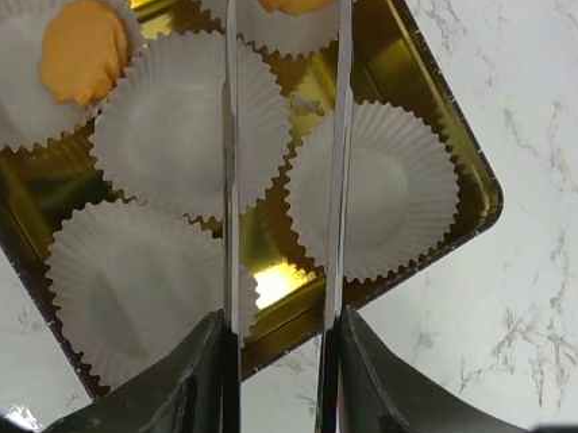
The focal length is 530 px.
1. Between the spot at pixel [58, 324] and the spot at pixel [450, 158], what's closest to the camera?
the spot at pixel [58, 324]
2. How far is the spot at pixel [212, 33] from where the picture was taken? Report lengths in mm. A rough figure will do. Write numbers in words.
two hundred ten millimetres
3. Quick check: how far is the spot at pixel [68, 267] from the spot at pixel [212, 33]? Report lengths in mm. A rough figure will do. Write numbers in words.
one hundred four millimetres
